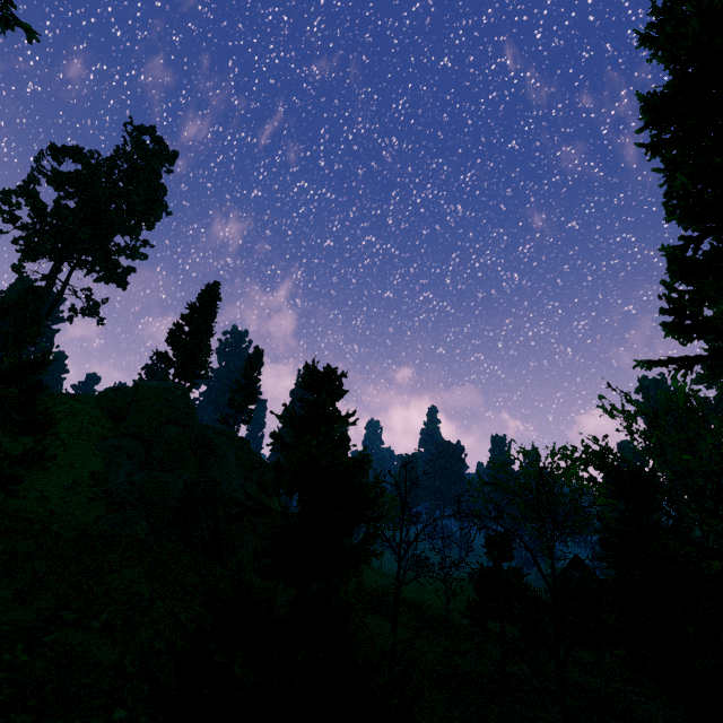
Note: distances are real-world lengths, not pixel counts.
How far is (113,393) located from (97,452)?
5789mm

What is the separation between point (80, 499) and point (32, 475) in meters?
2.90

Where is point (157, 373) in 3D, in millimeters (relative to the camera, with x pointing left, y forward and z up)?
(41141, 72938, -2393)

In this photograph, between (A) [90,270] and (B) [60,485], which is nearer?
(B) [60,485]

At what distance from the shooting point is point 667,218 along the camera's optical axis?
916 centimetres

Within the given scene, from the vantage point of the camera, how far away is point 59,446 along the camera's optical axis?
22312mm

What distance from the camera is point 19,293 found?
94.4 feet

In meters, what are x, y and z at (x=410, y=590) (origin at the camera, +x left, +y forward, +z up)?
(-5.28, 38.88, -24.60)

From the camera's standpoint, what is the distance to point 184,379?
126 feet

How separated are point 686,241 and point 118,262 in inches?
2077

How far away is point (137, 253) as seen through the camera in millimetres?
46781

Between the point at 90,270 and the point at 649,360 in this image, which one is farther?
the point at 90,270

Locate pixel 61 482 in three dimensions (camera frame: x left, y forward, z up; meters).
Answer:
(17.07, 20.58, -6.91)

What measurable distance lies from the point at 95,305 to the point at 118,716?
1892 inches

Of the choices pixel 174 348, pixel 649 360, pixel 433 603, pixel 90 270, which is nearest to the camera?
pixel 649 360

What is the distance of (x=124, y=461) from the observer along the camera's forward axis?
23219 millimetres

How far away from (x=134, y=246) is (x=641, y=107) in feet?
170

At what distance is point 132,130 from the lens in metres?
52.2

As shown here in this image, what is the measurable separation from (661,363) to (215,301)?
134 feet

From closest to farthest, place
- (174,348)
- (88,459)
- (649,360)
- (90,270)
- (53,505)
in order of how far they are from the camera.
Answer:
(649,360) < (53,505) < (88,459) < (174,348) < (90,270)

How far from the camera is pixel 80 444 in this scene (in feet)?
76.0

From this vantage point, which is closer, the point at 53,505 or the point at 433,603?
the point at 53,505

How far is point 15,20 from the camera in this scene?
19312mm
